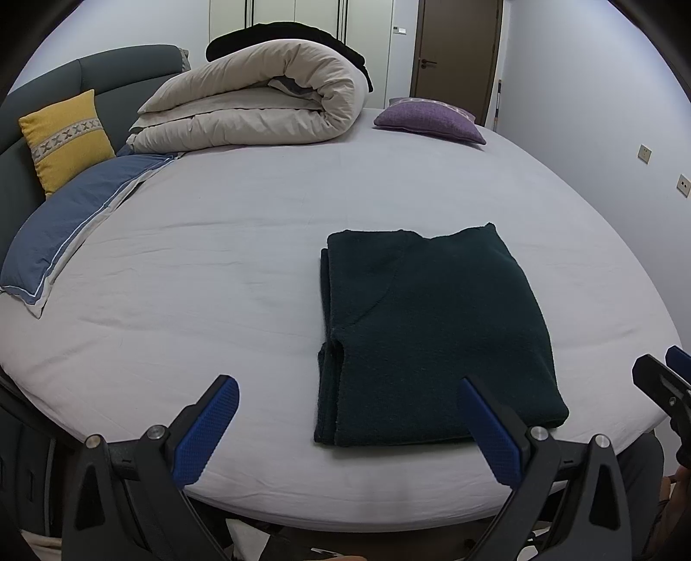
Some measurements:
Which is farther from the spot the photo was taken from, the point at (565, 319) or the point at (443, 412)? The point at (565, 319)
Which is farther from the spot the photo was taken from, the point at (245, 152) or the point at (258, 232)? The point at (245, 152)
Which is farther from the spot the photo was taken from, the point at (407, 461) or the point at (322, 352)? The point at (322, 352)
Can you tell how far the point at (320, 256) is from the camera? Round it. Roughly 33cm
